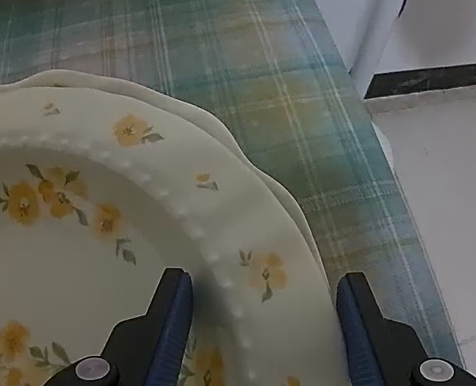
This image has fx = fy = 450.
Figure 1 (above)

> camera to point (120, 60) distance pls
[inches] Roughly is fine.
8 inches
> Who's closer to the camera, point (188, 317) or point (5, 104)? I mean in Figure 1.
Point (188, 317)
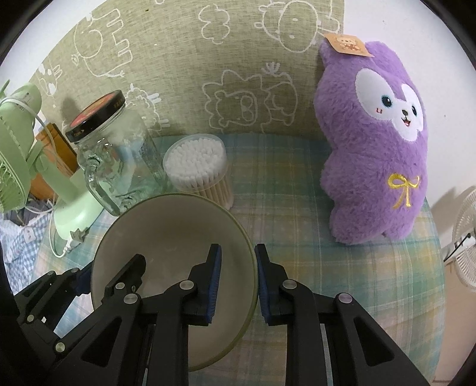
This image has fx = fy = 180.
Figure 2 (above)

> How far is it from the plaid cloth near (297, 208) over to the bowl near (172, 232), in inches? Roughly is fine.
5 inches
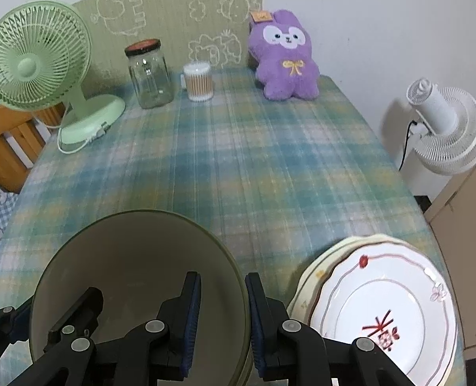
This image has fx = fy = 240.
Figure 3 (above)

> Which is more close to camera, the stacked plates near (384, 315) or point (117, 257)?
Point (117, 257)
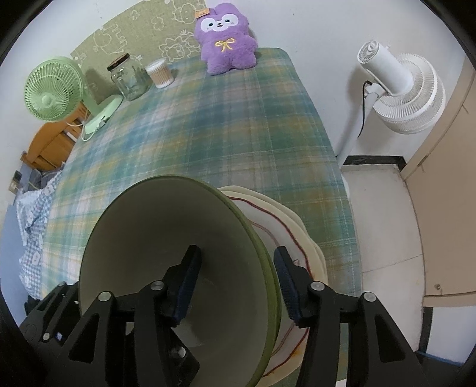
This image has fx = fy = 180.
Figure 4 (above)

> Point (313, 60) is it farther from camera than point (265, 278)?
Yes
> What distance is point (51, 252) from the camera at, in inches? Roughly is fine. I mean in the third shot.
10 inches
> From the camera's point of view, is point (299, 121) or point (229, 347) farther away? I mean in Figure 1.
Point (299, 121)
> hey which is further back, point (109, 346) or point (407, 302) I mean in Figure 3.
Point (407, 302)
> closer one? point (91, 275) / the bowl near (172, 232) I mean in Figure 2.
Point (91, 275)
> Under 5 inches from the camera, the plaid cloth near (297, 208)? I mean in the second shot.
No
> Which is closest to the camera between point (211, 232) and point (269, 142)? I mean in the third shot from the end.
Point (211, 232)
